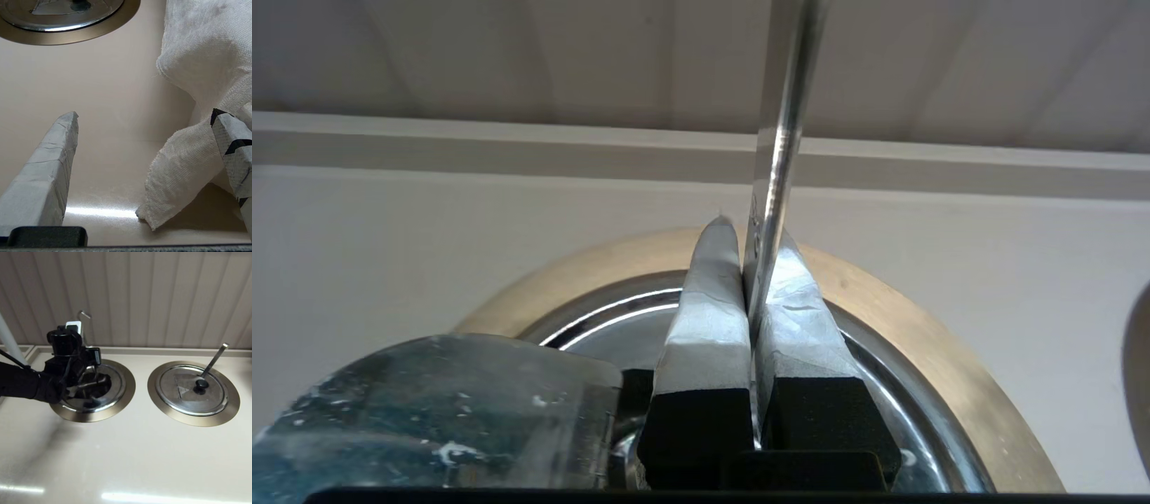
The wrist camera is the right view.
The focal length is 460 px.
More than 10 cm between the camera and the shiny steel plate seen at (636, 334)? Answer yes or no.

Yes

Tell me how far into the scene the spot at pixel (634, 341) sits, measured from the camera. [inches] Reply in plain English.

The spot at pixel (634, 341) sits 8.8 in from the camera.

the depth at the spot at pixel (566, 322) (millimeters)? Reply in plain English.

The spot at pixel (566, 322) sits 228 mm from the camera.

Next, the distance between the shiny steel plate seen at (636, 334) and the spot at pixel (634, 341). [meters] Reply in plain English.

Taking depth into account, the shiny steel plate seen at (636, 334) and the spot at pixel (634, 341) are 0.004 m apart.

